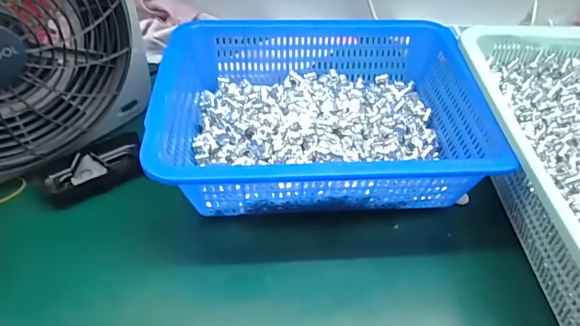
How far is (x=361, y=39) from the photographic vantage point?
0.55m

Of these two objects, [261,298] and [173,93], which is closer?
[261,298]

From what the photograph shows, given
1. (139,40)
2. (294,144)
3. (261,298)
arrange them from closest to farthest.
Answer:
(261,298)
(294,144)
(139,40)

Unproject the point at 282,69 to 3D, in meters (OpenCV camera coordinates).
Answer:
(-0.009, -0.125, 0.555)

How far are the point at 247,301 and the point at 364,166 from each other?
0.537 feet

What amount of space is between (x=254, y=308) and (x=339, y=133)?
20.6cm

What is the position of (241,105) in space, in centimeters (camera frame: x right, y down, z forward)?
(-5.8, -6.8, 49.6)

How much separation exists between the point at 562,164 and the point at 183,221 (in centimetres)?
39.1

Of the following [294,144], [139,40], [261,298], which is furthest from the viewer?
[139,40]

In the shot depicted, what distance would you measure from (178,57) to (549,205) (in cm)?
39.4

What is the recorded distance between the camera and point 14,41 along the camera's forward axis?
0.38 metres

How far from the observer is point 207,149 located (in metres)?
0.46

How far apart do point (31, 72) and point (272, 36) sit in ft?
0.90

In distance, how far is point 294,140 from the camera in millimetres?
436

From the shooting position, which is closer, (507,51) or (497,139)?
(497,139)

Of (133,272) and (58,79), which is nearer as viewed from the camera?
(133,272)

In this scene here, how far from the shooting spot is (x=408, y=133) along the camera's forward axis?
489mm

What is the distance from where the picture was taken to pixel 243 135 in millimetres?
456

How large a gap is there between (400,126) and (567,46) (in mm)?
250

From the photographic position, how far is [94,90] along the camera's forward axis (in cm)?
49.6

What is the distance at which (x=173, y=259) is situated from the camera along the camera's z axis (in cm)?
42.6

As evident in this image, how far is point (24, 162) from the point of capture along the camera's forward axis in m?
0.46

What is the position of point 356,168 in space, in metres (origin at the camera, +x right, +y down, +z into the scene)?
(0.058, 0.004, 0.358)
